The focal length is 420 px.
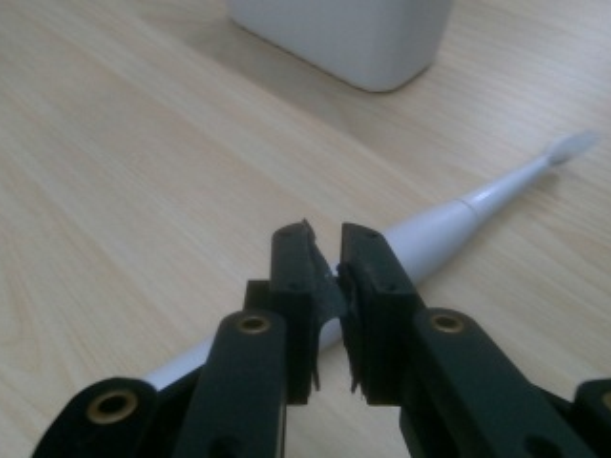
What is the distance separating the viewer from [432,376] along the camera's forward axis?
0.205ft

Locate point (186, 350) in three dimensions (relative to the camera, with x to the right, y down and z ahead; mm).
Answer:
(-47, 47, 160)

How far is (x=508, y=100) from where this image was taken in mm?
247

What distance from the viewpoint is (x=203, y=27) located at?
28.4 cm

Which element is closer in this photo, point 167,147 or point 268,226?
point 268,226

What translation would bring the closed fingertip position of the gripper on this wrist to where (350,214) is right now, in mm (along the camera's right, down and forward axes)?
(18, -13, 85)

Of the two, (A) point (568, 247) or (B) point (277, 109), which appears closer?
(A) point (568, 247)

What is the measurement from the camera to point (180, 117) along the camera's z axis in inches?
9.18

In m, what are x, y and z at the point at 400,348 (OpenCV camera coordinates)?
(0.017, 0.021, 0.075)

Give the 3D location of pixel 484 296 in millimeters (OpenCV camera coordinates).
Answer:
(74, 28, 176)

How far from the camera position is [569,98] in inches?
9.78

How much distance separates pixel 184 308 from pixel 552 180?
18.8cm

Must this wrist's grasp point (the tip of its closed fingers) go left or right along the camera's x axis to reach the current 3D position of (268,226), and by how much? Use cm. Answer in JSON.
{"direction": "left", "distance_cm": 2.1}

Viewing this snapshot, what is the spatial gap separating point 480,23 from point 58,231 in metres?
0.296

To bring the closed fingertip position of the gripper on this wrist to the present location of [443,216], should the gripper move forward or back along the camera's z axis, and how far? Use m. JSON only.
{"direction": "forward", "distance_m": 0.060}

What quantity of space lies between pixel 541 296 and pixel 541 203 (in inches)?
2.02

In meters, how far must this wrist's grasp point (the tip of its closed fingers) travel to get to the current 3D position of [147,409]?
0.066

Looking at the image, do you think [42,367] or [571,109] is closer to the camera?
[42,367]

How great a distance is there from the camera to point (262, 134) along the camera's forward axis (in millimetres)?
226

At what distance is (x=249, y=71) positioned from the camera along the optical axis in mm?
257

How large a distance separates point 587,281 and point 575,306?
0.014 metres

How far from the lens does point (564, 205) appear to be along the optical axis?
8.03 inches

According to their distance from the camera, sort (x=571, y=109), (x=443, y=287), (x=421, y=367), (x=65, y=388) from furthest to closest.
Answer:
(x=571, y=109) → (x=443, y=287) → (x=65, y=388) → (x=421, y=367)

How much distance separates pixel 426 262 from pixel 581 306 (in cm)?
6.8

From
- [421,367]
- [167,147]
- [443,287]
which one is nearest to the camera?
[421,367]

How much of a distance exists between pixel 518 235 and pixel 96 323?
18.8 cm

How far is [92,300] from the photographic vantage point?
0.170m
